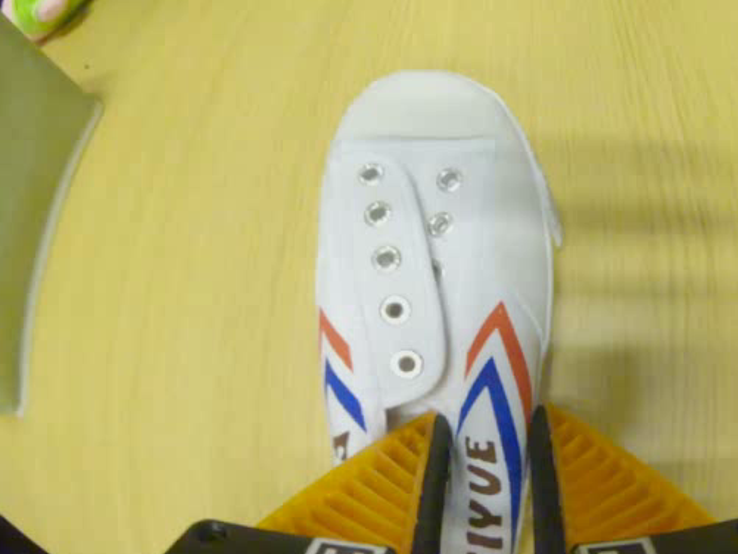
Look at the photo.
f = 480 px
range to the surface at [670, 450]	13.6 centimetres
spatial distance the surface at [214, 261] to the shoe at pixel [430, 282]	12.7 centimetres
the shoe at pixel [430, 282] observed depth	14.8 centimetres
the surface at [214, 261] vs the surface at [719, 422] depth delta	9.7 centimetres
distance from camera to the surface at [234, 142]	25.2 centimetres
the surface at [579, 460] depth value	11.1 centimetres
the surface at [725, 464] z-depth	12.6 centimetres
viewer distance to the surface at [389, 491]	11.1 centimetres
